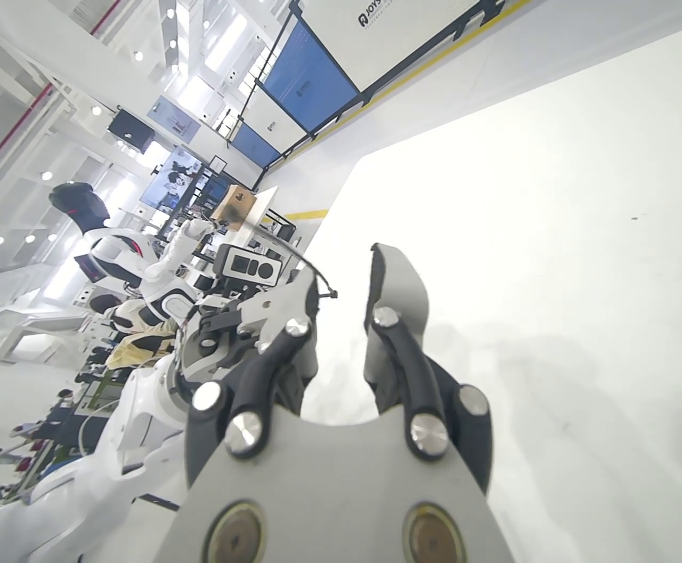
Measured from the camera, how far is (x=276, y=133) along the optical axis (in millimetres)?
3922

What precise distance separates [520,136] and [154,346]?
3085 mm

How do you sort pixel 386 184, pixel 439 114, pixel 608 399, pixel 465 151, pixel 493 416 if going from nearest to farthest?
1. pixel 608 399
2. pixel 493 416
3. pixel 465 151
4. pixel 386 184
5. pixel 439 114

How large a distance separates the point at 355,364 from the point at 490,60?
1.982 metres

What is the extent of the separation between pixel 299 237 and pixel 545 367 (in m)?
2.212

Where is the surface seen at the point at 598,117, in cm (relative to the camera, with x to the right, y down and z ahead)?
(27.7, -16.6, 26.2)

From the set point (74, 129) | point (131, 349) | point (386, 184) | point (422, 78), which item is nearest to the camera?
point (386, 184)

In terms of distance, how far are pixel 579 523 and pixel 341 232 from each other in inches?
19.57

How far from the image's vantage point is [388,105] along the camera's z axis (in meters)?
2.205

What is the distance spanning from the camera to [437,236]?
351mm

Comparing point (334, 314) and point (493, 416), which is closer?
point (493, 416)

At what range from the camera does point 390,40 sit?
213.6 centimetres

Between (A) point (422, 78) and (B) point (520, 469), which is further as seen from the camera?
(A) point (422, 78)

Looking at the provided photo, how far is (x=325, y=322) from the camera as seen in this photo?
1.468 ft

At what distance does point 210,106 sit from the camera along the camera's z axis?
4.424 meters

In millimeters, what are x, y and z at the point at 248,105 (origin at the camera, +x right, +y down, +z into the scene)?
(-1479, -2504, 3665)

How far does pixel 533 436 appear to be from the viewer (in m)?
0.191

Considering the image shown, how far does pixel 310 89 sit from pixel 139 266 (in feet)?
9.344

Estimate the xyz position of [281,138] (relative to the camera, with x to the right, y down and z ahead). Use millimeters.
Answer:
(-1036, -2158, 3976)

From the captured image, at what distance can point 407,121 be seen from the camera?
1.831m

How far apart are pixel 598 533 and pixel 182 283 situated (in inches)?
69.67

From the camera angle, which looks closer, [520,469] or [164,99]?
[520,469]

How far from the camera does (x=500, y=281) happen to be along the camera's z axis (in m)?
0.262
